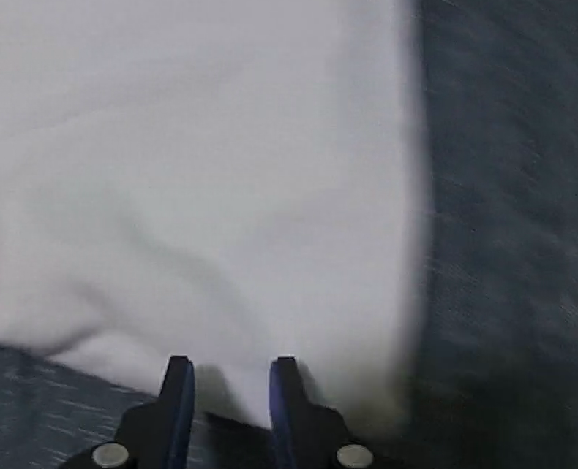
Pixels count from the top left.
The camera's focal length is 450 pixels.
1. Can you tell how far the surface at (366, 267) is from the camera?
12.8 centimetres from the camera.
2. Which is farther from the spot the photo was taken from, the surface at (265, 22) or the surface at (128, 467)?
I'd go with the surface at (265, 22).
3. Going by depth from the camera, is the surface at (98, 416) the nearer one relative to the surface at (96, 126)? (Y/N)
Y
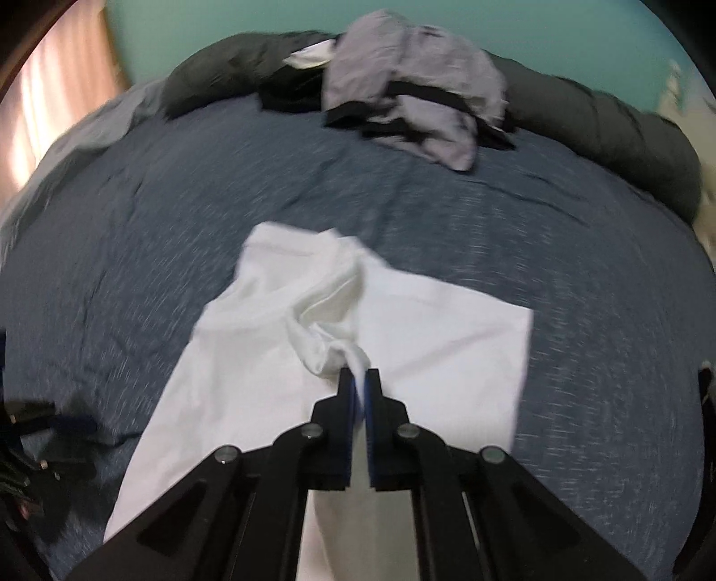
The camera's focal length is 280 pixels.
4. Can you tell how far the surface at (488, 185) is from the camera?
31.1 centimetres from the camera.
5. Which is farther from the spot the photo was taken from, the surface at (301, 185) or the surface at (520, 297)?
I'd go with the surface at (301, 185).
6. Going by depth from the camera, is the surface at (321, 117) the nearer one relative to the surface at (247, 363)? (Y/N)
N
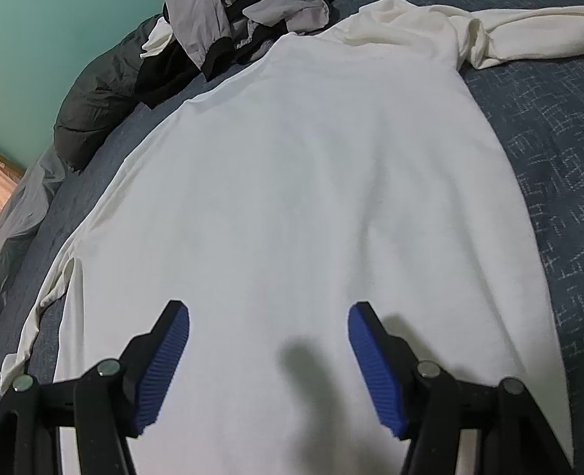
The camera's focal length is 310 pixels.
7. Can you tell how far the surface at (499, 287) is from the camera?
11.0 centimetres from the camera.
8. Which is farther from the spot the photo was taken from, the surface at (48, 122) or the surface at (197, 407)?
I'd go with the surface at (48, 122).
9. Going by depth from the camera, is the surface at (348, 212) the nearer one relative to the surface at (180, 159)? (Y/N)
Y
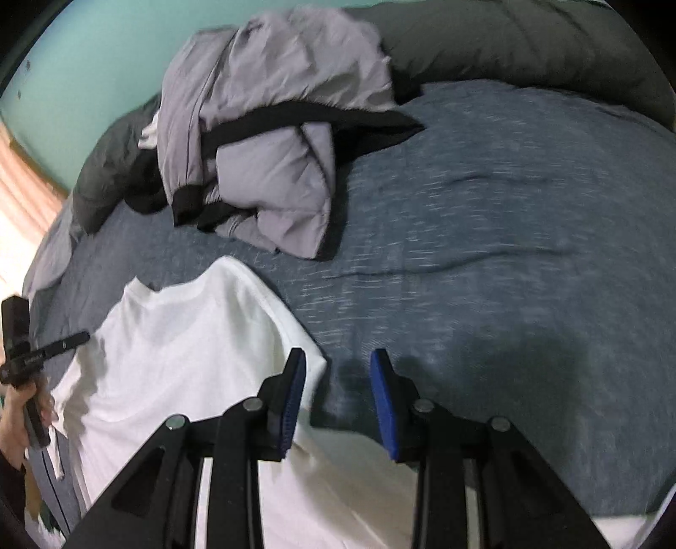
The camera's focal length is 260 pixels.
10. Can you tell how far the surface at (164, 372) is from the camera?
19.2 centimetres from the camera.
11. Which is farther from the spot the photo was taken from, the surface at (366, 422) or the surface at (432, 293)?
I'd go with the surface at (432, 293).
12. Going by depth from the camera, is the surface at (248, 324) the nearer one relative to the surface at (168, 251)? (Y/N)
Y
